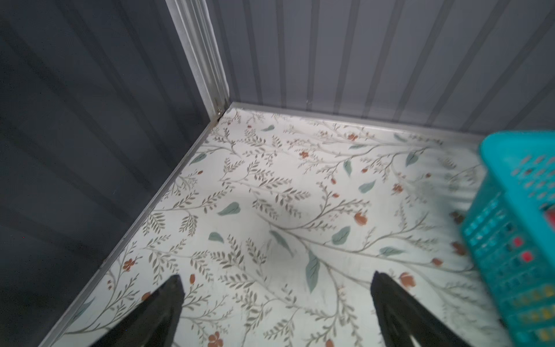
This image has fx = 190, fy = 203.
From where this photo was taken, how far away is the basket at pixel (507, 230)?
6.4 inches
In order to align with the basket, should the arm translate left or right?
right
